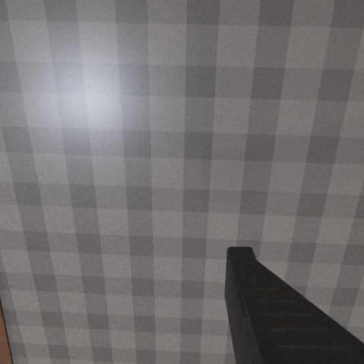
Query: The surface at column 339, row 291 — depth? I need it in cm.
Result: 14.6 cm
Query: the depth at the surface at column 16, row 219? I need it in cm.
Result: 14.0 cm
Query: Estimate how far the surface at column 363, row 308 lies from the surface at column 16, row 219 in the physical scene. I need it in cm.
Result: 16.3 cm
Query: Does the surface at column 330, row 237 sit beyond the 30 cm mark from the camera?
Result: no
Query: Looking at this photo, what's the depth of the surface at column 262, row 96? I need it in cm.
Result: 11.3 cm
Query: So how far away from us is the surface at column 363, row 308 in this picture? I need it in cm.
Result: 14.9 cm
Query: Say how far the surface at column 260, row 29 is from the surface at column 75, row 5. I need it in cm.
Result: 6.1 cm
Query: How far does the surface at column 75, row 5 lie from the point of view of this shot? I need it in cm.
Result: 10.5 cm
